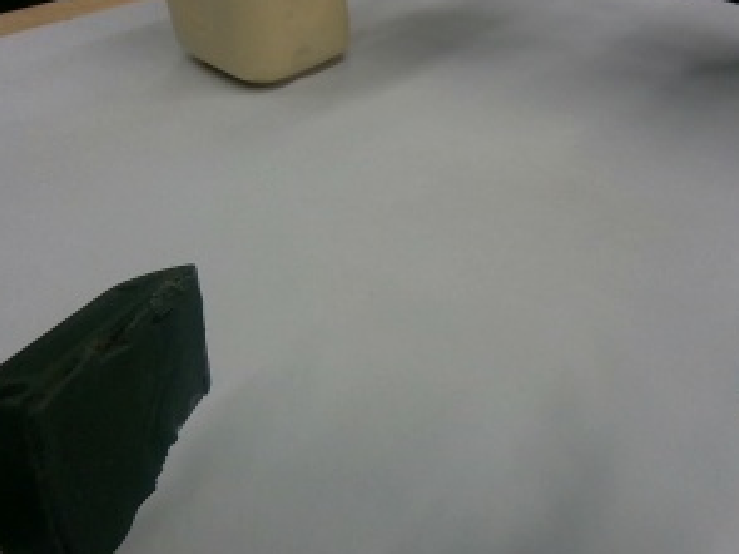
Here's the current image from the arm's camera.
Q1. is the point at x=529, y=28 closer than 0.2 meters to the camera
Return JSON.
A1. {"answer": false}

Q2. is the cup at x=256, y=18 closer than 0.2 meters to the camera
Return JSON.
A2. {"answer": false}

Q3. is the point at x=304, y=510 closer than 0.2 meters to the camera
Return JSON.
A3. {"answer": true}

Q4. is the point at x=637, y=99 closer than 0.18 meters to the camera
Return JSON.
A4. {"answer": false}

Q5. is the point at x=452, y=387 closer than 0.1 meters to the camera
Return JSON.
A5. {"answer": false}

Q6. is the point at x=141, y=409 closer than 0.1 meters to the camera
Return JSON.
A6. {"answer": true}

